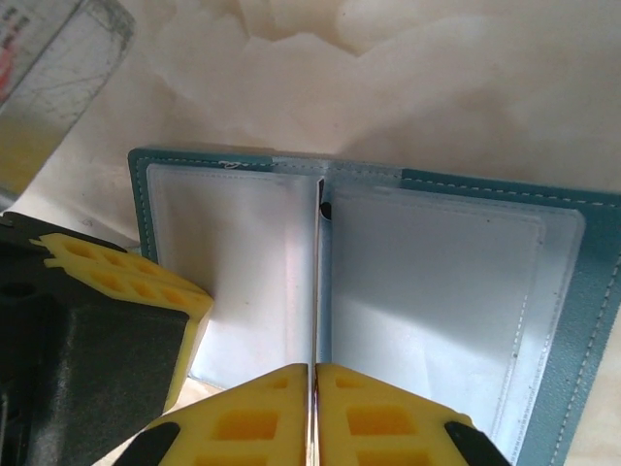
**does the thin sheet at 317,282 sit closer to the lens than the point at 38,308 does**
No.

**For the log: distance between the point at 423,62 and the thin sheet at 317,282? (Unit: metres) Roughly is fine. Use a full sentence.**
Between the point at 423,62 and the thin sheet at 317,282, the distance is 0.08 m.

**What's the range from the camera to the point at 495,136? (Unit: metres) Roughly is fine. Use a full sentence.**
The point at 495,136 appears at a camera distance of 0.10 m.

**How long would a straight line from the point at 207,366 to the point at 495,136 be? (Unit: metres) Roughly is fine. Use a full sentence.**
As the crow flies, the point at 207,366 to the point at 495,136 is 0.14 m.

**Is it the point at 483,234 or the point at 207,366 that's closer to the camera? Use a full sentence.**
The point at 483,234 and the point at 207,366 differ in depth, and the closer of them is the point at 483,234.

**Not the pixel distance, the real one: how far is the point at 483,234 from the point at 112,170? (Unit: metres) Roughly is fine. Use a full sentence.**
The actual distance between the point at 483,234 and the point at 112,170 is close to 0.14 m.

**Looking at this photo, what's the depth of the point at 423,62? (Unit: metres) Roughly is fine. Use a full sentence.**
From the viewpoint of this photo, the point at 423,62 is 0.10 m away.

